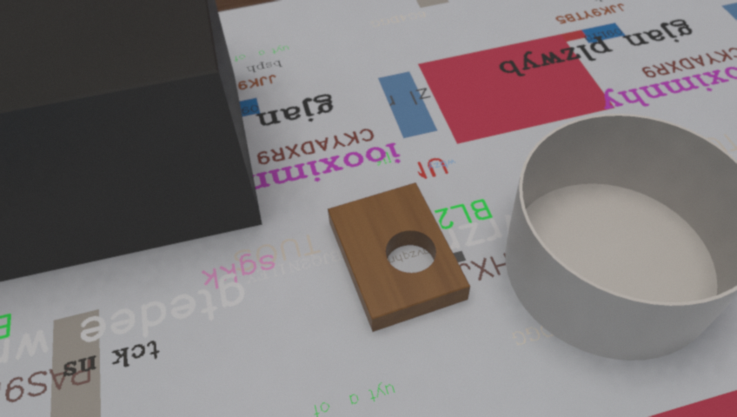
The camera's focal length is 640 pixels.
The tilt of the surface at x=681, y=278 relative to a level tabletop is 0°.
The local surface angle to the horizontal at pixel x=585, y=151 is 89°.
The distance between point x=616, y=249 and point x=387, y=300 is 109 millimetres.
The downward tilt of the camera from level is 53°.
